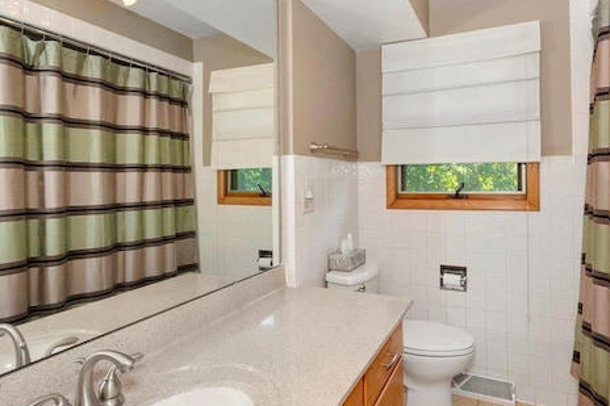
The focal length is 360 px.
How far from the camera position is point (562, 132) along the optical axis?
1.83m

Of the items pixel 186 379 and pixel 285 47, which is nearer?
pixel 186 379

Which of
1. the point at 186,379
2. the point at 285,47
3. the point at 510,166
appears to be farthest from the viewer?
the point at 510,166

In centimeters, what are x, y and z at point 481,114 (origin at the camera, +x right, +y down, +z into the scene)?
(105, -52, 198)

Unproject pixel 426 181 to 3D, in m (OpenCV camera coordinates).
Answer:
(0.83, -0.14, 2.31)

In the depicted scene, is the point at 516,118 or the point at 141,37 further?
the point at 516,118

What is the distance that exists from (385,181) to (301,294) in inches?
42.9

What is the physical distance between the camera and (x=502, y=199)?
6.67 ft

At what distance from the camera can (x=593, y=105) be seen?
1.58 meters

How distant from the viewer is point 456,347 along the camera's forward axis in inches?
67.4

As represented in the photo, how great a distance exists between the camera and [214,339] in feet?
3.88

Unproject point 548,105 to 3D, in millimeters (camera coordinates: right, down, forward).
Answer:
(1397, -557, 1859)

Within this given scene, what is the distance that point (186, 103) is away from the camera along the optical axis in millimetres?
1284

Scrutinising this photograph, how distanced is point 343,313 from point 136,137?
918 mm

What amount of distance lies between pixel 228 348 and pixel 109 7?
3.39ft

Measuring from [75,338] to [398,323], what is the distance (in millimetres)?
985

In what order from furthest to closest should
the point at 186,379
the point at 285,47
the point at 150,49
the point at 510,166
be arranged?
1. the point at 510,166
2. the point at 285,47
3. the point at 150,49
4. the point at 186,379

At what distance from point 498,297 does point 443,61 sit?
4.83ft

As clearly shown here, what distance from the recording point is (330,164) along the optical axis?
2057mm

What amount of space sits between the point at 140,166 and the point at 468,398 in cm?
211

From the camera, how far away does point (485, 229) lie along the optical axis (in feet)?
6.68

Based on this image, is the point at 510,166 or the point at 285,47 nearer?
the point at 285,47

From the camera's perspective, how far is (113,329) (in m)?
1.03
